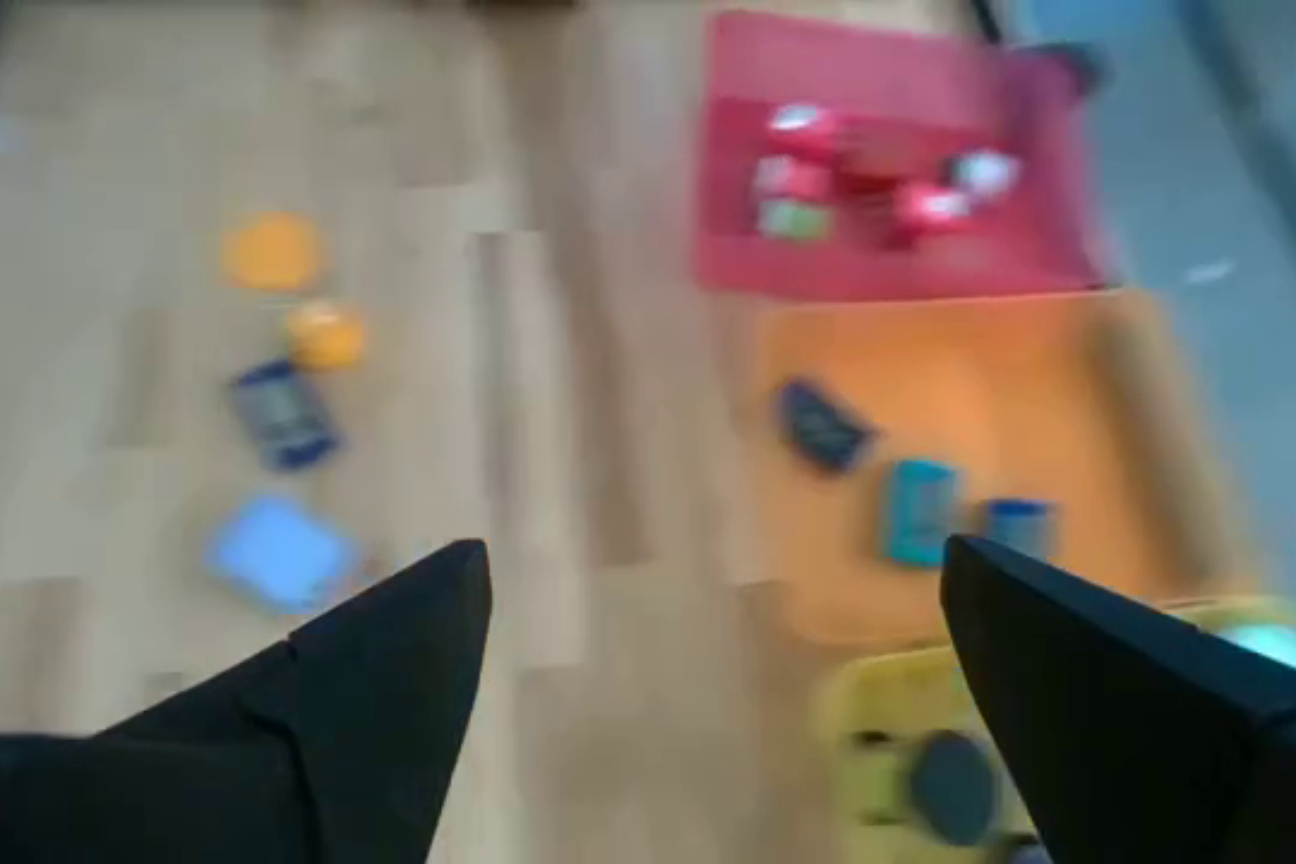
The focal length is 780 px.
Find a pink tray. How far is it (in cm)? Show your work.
Pixel: (949, 94)
Endpoints: (702, 150), (1084, 181)
Size in the image = √((1084 − 702)² + (181 − 150)²) = 383 px
Actual size ≈ 26.2 cm
Depth = focal length × actual size / size in the image = 780 × 26.2 / 383 = 53.4 cm
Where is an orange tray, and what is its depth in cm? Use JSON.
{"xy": [1023, 387], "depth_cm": 50.8}
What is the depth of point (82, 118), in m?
0.52
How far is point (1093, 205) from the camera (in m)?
0.51
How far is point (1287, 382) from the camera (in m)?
1.59
